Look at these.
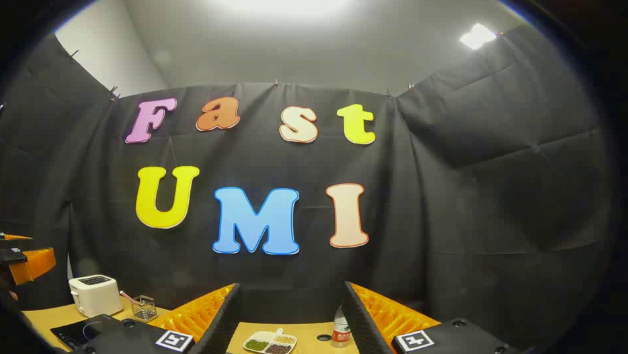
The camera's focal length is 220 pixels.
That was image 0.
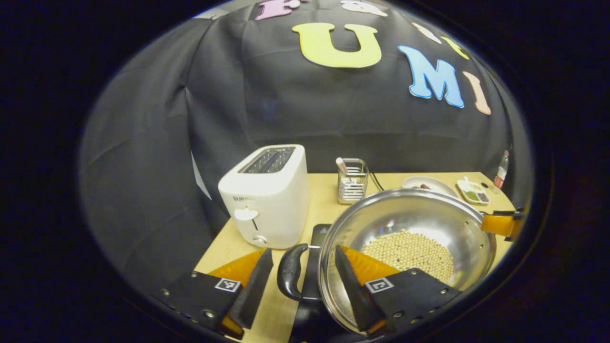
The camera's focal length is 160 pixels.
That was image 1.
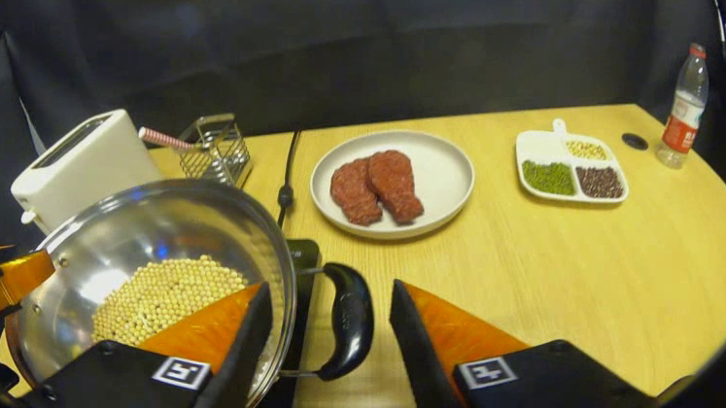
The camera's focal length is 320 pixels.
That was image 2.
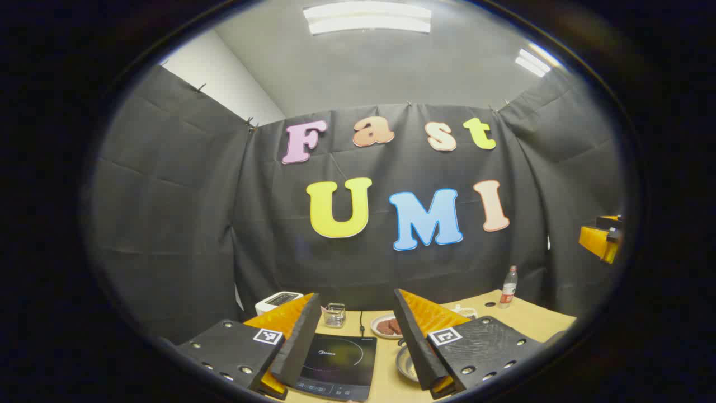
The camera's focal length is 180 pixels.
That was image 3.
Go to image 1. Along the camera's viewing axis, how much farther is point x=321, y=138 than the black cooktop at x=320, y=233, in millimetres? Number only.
285
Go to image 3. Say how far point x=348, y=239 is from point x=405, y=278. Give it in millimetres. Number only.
376
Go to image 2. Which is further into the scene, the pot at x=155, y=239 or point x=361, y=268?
point x=361, y=268
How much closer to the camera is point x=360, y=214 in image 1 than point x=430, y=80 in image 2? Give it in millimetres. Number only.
315
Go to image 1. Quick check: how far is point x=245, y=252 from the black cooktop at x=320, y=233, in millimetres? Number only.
166
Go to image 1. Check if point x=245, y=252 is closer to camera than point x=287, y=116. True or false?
True.
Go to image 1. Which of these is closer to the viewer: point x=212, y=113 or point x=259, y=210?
point x=259, y=210
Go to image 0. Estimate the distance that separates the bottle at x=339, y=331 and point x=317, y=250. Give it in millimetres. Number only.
395
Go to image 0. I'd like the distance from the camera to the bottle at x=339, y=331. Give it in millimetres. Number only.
487
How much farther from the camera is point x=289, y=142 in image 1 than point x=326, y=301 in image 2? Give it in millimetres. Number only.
264
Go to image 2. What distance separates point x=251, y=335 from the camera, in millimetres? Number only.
107
